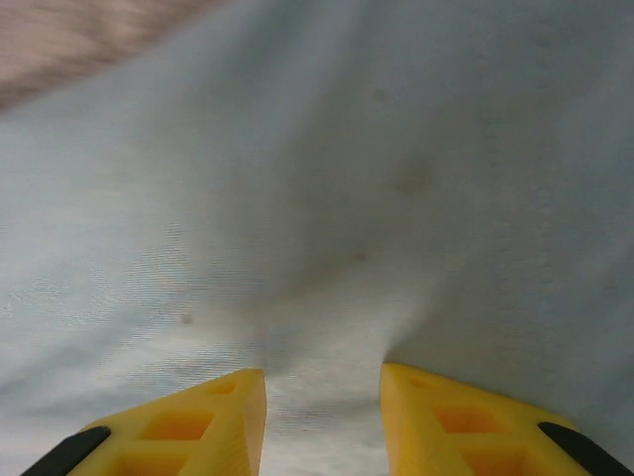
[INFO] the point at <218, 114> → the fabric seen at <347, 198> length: 3.1 centimeters
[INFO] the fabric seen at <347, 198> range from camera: 7.8 centimeters
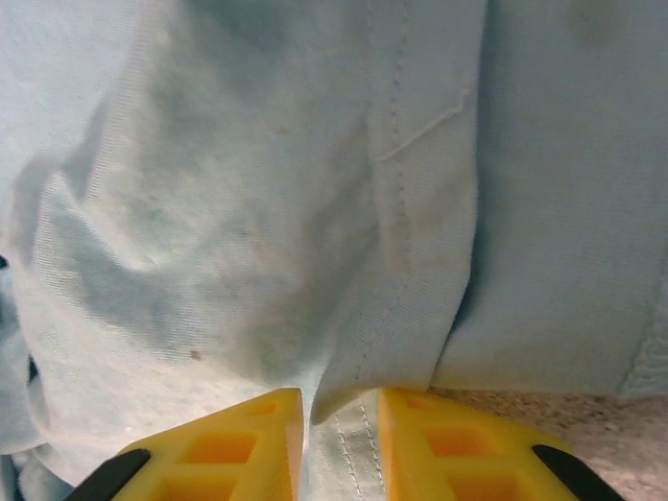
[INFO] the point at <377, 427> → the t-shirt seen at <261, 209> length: 5.5 centimeters
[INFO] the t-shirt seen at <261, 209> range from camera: 9.0 centimeters
